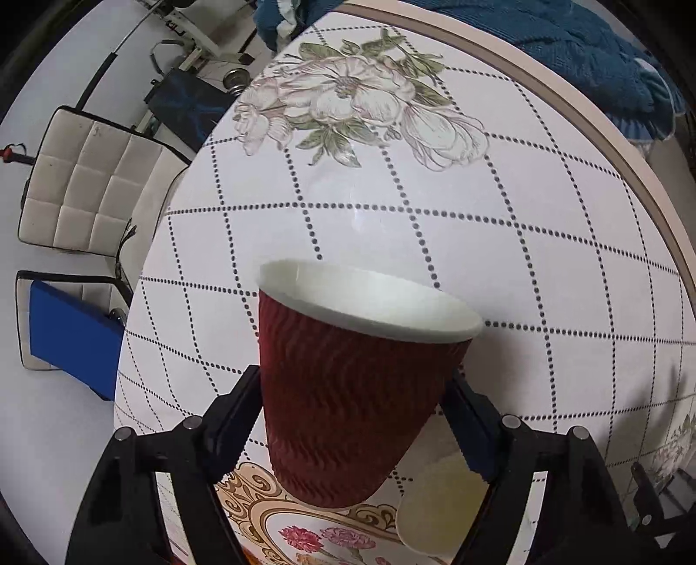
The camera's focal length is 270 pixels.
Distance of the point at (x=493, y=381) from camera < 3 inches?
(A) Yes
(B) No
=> B
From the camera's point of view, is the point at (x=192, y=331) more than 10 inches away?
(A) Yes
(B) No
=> B
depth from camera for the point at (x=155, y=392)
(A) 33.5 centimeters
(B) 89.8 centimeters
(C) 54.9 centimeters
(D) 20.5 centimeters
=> D
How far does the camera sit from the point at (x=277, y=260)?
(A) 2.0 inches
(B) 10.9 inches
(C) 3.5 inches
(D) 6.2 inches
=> D
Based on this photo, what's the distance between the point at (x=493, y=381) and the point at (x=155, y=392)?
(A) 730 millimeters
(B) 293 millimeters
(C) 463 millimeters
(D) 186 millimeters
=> B
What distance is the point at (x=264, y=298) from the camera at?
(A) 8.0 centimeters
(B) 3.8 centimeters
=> A
